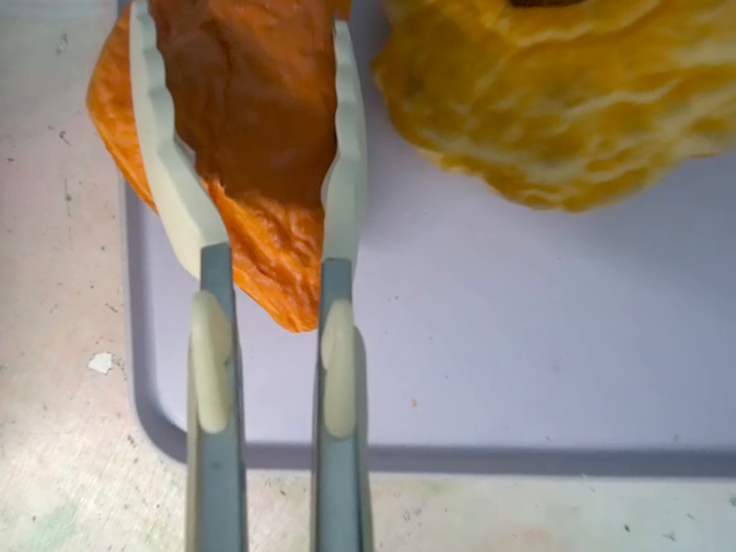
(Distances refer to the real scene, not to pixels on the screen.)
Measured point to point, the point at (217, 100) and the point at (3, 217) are 0.15 meters apart.
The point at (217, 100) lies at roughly 0.14 meters from the camera.
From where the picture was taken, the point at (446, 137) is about 0.20 meters away.
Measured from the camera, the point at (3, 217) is 0.21 meters away.
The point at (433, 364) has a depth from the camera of 0.24 meters.
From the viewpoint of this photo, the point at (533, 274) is 0.24 meters away.
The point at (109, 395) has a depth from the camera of 0.22 meters.
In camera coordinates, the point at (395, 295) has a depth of 0.24 meters.
